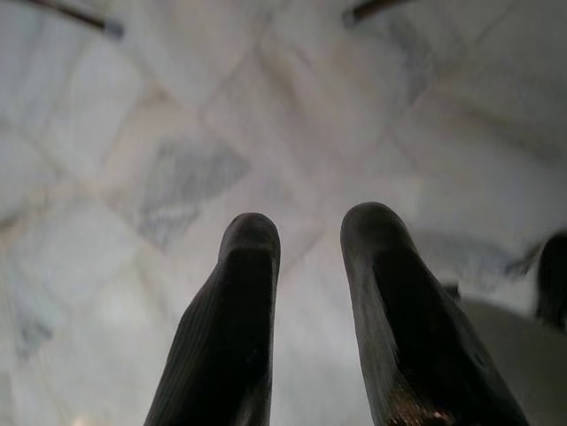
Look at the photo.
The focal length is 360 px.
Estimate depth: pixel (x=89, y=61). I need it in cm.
77.6 centimeters

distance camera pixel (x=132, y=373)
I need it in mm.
764 millimeters

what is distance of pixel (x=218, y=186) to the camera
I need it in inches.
27.2 inches

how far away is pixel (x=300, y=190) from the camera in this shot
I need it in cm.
66.4 centimeters

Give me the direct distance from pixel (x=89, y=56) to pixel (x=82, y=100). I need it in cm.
9.7 centimeters

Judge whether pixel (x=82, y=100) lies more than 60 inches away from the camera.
no

